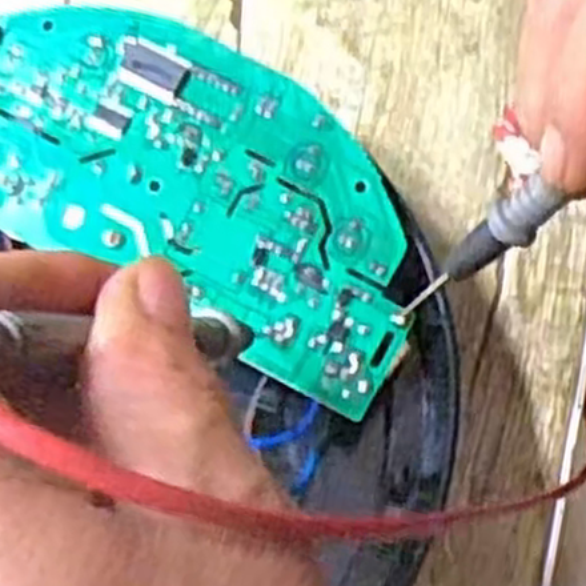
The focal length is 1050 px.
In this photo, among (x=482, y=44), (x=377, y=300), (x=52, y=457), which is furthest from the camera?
(x=482, y=44)

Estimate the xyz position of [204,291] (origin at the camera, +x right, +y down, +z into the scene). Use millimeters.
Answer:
(-24, 0, 285)

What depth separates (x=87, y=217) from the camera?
29.2cm

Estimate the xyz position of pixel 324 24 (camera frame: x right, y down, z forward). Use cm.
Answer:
(1.1, -8.9, 35.2)

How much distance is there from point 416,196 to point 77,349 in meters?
0.18

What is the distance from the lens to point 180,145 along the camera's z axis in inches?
11.49

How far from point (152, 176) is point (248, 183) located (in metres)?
0.03

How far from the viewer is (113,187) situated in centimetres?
29.3

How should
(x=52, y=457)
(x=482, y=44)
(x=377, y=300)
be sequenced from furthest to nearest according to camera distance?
(x=482, y=44) > (x=377, y=300) > (x=52, y=457)

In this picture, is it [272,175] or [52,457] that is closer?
[52,457]

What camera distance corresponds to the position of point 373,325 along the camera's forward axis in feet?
0.91

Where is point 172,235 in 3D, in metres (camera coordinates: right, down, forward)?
(-0.033, -0.016, 0.289)

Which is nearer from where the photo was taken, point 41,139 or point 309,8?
point 41,139

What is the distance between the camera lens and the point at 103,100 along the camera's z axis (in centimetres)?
29.7

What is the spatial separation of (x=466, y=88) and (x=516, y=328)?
0.08 m

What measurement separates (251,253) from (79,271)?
0.10 metres

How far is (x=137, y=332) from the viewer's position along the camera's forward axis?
6.71 inches

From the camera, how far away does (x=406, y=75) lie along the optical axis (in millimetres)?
341

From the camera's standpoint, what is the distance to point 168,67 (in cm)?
29.5

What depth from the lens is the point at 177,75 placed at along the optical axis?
294 millimetres

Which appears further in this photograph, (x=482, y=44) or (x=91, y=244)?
(x=482, y=44)

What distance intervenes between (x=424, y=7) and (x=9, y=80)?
0.14m

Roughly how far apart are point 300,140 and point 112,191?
0.05 m
